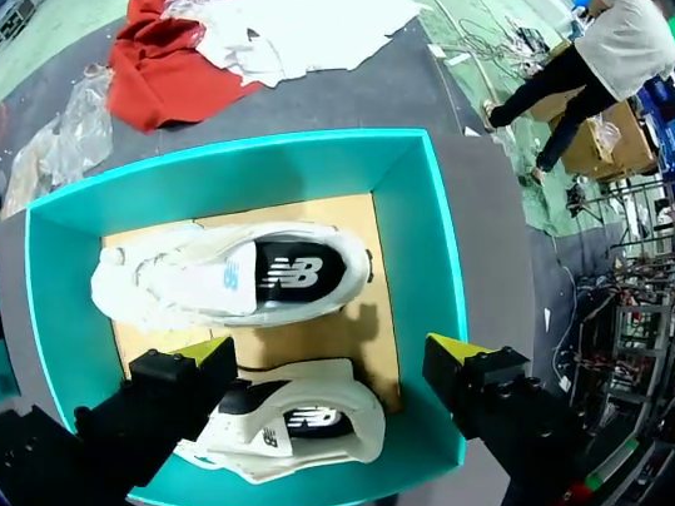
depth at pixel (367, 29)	117.4 cm
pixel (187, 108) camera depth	98.8 cm
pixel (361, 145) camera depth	18.4 cm
